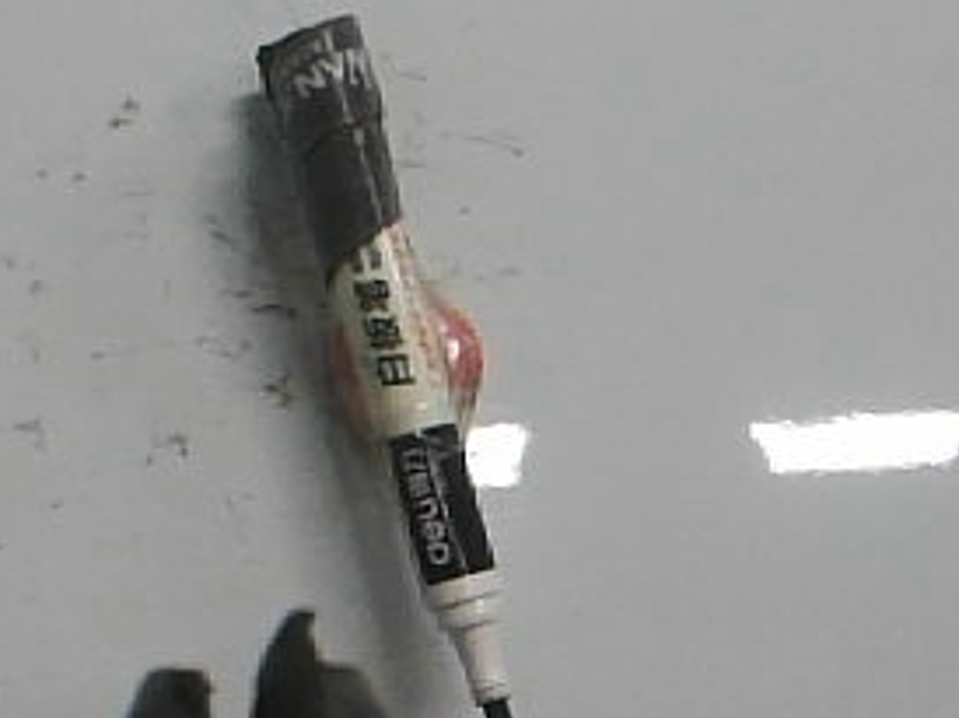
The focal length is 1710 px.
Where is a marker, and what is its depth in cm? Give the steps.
Location: (411, 351)
Edges: (308, 30), (510, 690)
Apparent span = √((510 - 308)² + (690 - 30)²) = 690 px
Real span ≈ 13.1 cm
Depth = focal length × real span / apparent span = 1710 × 13.1 / 690 = 32.5 cm
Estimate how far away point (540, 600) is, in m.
0.343
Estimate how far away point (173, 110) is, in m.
0.353
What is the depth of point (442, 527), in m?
0.316
